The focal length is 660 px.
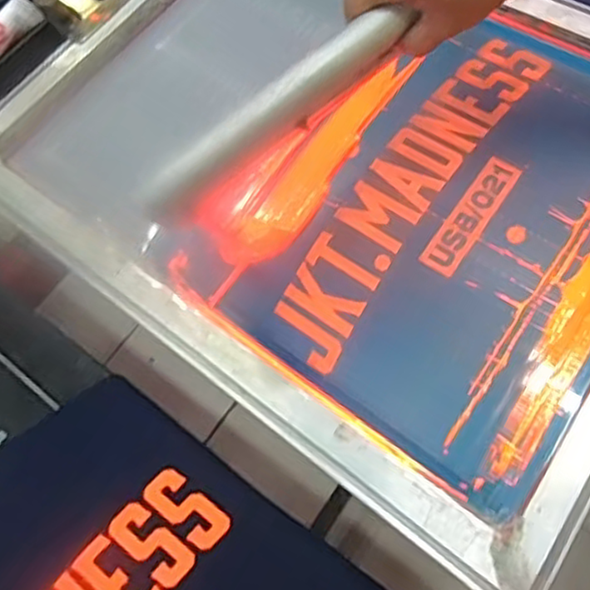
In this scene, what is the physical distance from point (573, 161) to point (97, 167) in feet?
1.479

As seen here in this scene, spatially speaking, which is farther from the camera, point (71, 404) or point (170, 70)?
point (170, 70)

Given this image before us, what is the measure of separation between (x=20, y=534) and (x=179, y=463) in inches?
5.11

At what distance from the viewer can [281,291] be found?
579mm

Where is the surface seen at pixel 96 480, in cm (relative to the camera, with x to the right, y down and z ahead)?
(-14.7, 13.8, 59.6)

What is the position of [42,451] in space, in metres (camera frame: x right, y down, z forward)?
(-0.193, 0.118, 0.615)

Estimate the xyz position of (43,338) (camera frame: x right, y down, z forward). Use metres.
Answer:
(-0.210, 0.030, 0.650)

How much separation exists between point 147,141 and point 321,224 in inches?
8.28

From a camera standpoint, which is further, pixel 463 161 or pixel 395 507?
pixel 463 161

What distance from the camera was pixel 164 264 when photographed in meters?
0.618

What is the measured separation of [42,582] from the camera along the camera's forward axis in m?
0.587

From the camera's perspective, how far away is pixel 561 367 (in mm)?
482

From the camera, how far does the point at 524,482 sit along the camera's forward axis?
0.465 metres

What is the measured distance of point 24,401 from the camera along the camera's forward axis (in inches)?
24.95

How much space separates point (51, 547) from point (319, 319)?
0.861 ft

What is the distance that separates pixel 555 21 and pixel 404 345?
0.333 metres

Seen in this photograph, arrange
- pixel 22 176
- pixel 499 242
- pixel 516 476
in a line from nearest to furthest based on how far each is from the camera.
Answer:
1. pixel 516 476
2. pixel 499 242
3. pixel 22 176

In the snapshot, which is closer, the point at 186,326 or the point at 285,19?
the point at 186,326

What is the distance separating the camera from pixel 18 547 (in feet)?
1.974

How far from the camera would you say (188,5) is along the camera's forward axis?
0.733 m

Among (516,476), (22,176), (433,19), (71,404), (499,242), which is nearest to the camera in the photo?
(433,19)

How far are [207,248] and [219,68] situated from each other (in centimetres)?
20.8

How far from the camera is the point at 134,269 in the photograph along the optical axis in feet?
2.006
